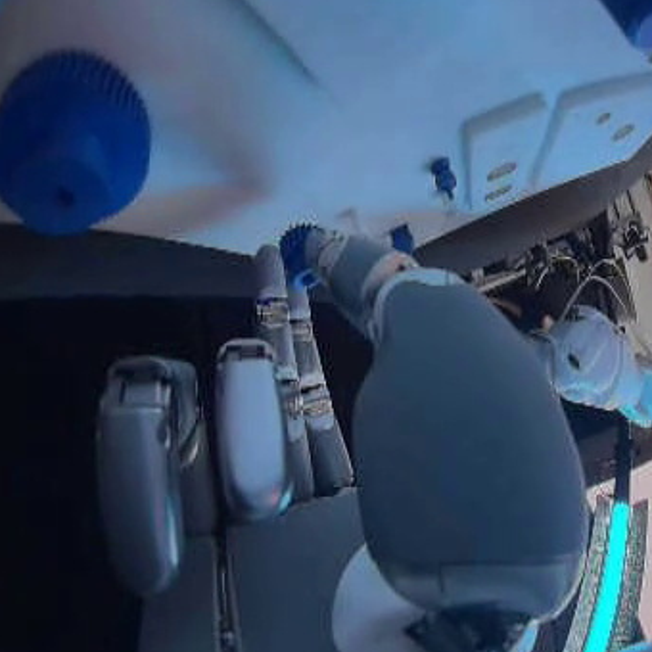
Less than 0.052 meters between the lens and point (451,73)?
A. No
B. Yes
A

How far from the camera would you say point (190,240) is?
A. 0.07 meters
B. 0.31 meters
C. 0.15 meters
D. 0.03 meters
C

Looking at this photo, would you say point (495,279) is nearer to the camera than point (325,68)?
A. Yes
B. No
B

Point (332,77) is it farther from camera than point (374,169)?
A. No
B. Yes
A

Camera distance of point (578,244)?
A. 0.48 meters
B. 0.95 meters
A

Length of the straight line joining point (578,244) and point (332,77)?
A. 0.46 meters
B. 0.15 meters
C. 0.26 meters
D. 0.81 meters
D

